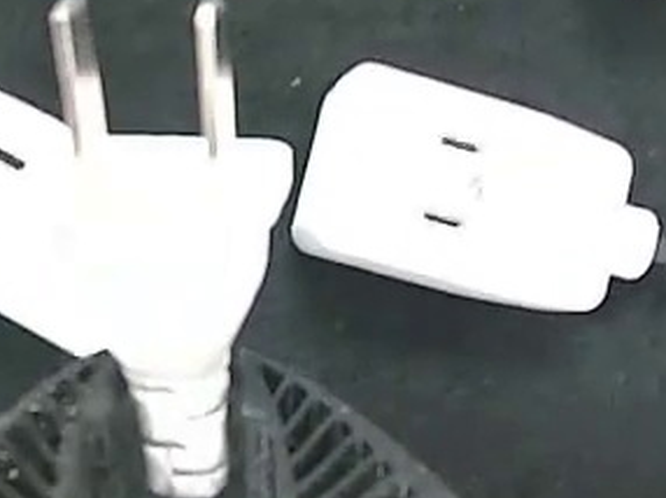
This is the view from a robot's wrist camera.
Can you tell how far the spot at (94, 161) is from the camera, in inches? No need to be exact. 4 inches
Depth ordering question: the spot at (615, 431) in front of the spot at (82, 345) relative to the camera? True or false? false
How far is the spot at (94, 161) located from the spot at (615, 431), in inches? No need to be exact. 5 inches
